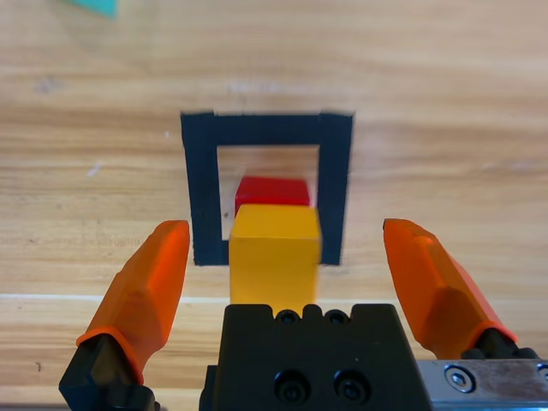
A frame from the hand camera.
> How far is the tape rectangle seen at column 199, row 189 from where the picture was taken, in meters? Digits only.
0.215
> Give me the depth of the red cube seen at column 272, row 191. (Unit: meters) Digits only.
0.201
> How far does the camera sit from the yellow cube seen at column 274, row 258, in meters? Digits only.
0.142
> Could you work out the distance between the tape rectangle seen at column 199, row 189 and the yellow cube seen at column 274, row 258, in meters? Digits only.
0.094
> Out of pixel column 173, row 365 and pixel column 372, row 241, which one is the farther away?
pixel column 173, row 365
